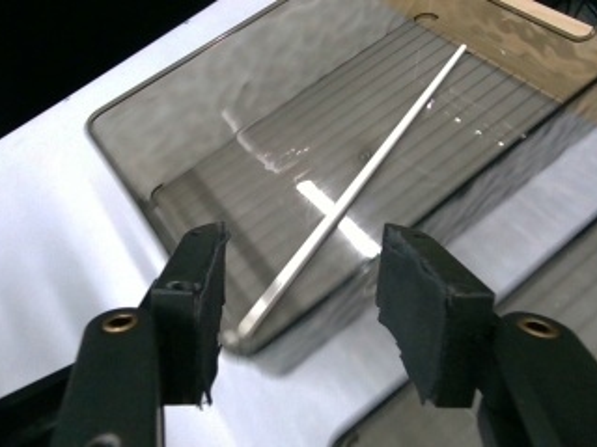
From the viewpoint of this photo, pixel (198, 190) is 27 centimeters away.
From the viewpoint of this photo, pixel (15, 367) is 23 centimeters away.
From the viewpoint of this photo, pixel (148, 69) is 34 centimeters away.
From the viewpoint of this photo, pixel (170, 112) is 24 centimeters away.
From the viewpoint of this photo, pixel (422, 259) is 8 centimeters away.
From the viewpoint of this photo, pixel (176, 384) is 7 centimeters away.
